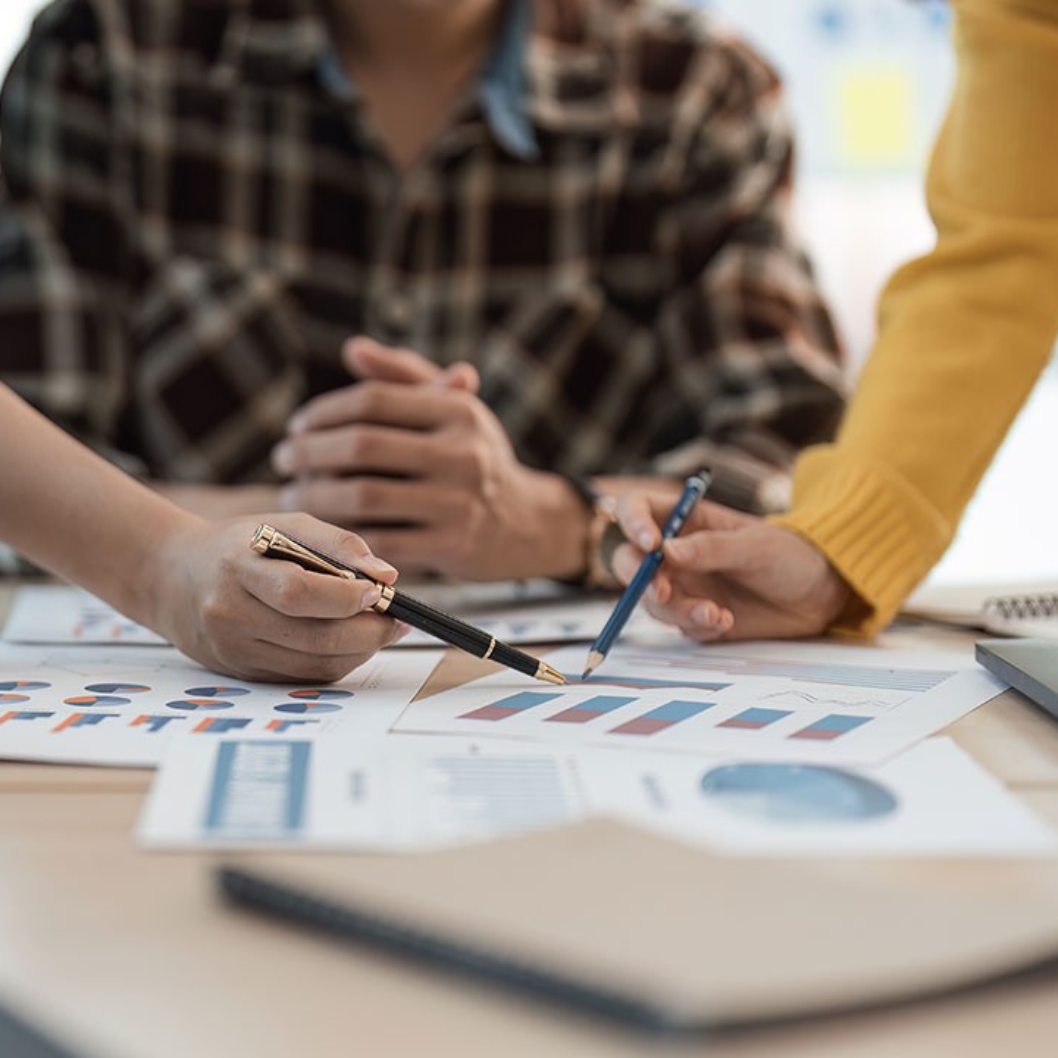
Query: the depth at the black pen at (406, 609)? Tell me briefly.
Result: Roughly 1.017 m from the viewpoint.
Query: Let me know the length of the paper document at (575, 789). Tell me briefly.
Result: 0.292 m or so.
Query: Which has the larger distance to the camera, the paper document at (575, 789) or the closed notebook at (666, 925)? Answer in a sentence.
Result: The paper document is further away.
